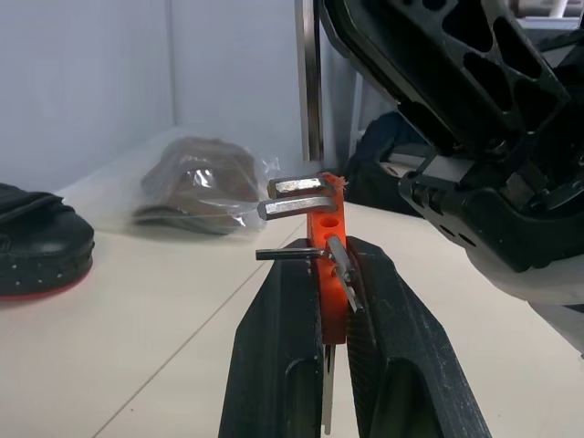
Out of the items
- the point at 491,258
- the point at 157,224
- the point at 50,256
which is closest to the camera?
the point at 491,258

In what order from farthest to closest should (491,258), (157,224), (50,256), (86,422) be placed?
(157,224)
(50,256)
(86,422)
(491,258)

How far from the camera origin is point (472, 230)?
3.44 inches

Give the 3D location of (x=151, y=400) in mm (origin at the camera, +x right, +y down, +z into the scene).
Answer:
(-100, 128, 253)

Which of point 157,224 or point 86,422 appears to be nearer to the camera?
point 86,422

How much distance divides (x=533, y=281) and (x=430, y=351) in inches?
1.96

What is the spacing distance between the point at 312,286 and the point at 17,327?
351 mm

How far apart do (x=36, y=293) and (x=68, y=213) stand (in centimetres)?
9.3

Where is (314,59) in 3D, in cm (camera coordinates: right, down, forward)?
(0.5, -3.6, 8.1)

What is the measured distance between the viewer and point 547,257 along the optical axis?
89mm

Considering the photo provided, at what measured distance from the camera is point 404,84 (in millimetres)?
78

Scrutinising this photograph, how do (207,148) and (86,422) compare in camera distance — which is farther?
(207,148)

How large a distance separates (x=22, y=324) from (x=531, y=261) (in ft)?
1.25

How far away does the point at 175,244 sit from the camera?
1.461 ft

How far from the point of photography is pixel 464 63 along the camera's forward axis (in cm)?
7.4

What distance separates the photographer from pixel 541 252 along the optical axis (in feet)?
0.29

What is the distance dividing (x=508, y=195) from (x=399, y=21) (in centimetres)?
5.1

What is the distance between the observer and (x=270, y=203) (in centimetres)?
8.3

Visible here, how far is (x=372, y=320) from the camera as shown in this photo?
65 millimetres

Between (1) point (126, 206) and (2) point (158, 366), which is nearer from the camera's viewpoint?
(2) point (158, 366)

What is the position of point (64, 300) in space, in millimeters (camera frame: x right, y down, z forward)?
(-221, 78, 344)

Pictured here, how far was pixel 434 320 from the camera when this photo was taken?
6.8cm
